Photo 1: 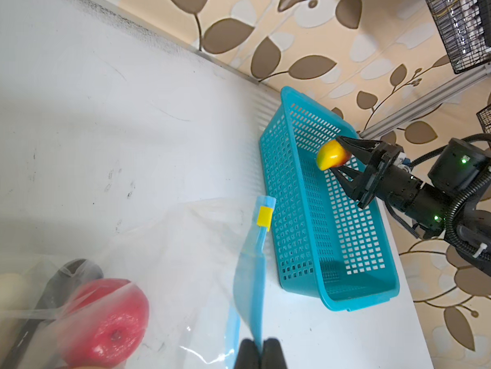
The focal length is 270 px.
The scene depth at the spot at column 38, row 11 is 35.8 centimetres.
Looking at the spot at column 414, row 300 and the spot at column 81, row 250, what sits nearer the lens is the spot at column 81, row 250.
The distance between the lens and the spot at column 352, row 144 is 44.7 centimetres.
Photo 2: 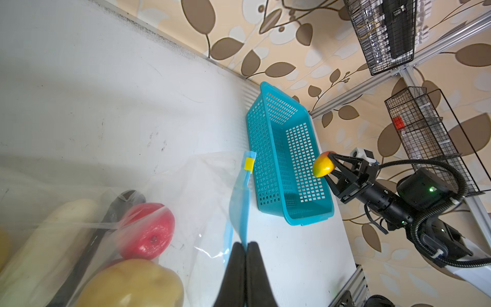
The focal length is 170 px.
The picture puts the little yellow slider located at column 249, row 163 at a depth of 18.4 centimetres.
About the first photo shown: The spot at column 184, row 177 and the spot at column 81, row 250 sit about 15.7 centimetres from each other.
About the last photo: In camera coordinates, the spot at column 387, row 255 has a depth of 72.3 centimetres.
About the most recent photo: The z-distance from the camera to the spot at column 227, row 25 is 46.0 centimetres.
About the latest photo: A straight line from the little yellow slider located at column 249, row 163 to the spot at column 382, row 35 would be 42.1 centimetres long.
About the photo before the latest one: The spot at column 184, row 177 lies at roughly 40.1 centimetres from the camera.
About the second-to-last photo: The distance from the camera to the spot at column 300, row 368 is 40.8 centimetres.
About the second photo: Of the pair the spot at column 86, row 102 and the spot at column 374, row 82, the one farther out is the spot at column 374, row 82.
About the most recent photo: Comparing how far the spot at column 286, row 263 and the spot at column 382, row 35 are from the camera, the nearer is the spot at column 382, row 35.
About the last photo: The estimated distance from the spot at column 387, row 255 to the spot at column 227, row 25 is 100.2 centimetres.
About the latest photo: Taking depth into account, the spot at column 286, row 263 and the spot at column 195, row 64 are 55.5 centimetres apart.
